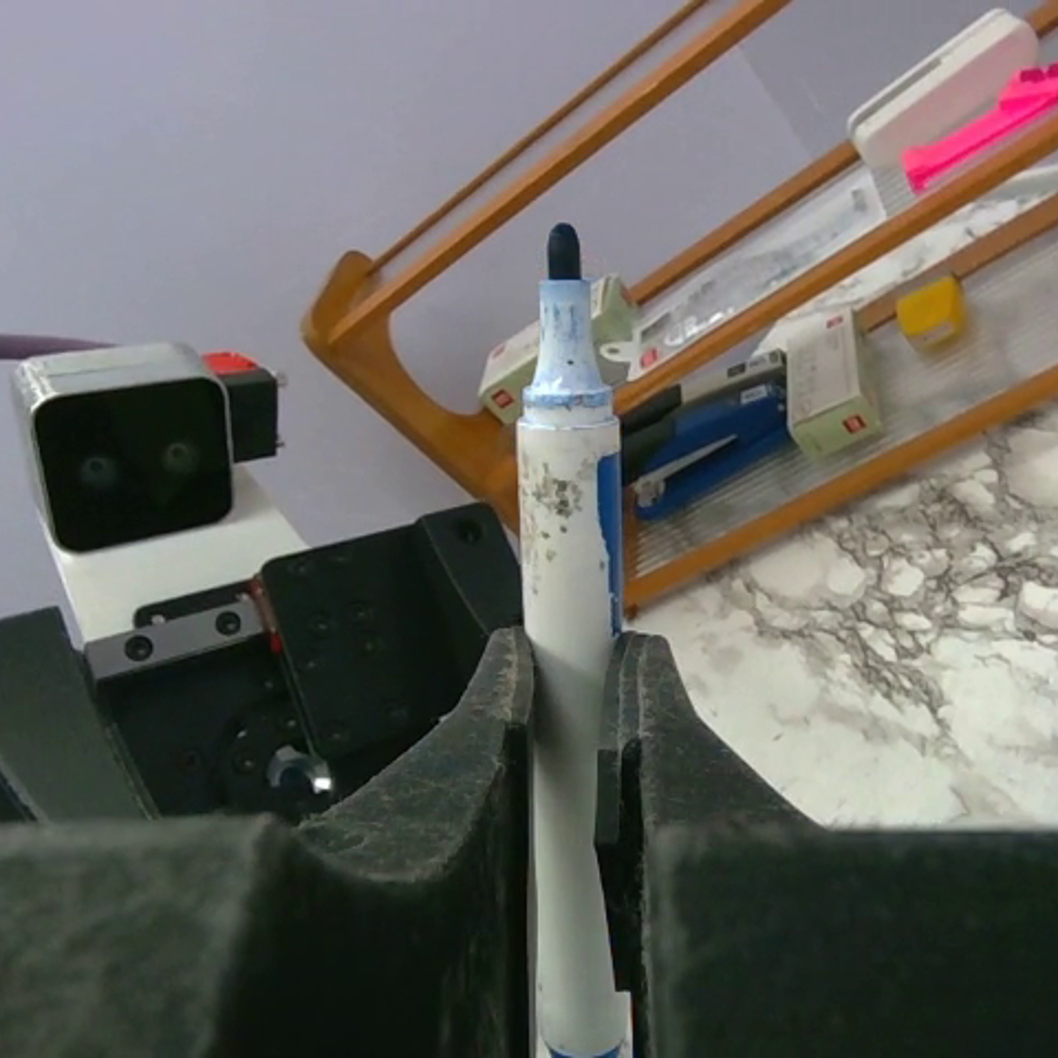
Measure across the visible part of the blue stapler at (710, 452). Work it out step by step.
Real size ≈ 6.3 cm
Opposite edges: (686, 405), (725, 479)
Size in pixels = √((725 − 686)² + (479 − 405)²) = 84 px
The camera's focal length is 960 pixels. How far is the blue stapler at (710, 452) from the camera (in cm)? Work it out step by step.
Distance from the camera = focal length × real size / size in pixels = 960 × 6.3 / 84 = 72.0 cm
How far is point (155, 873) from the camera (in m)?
0.033
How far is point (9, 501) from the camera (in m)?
0.597
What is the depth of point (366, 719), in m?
0.224
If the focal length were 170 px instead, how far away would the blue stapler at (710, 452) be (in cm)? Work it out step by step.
Distance from the camera = focal length × real size / size in pixels = 170 × 6.3 / 84 = 12.8 cm
